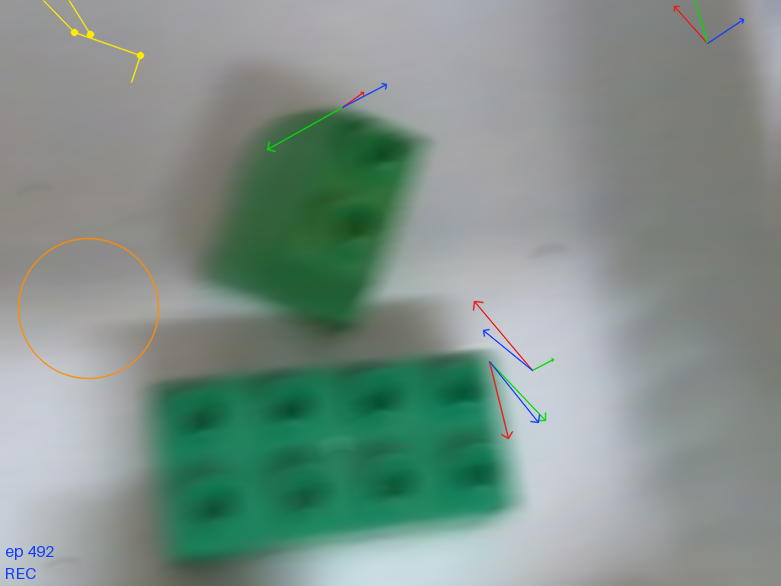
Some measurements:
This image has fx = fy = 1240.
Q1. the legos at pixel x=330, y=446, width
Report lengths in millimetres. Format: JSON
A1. {"value_mm": 31}

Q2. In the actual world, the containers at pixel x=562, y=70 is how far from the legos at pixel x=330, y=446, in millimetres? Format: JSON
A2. {"value_mm": 106}

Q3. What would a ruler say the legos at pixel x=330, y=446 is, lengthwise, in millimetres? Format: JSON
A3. {"value_mm": 63}

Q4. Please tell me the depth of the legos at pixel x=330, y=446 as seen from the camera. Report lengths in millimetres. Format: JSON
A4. {"value_mm": 223}

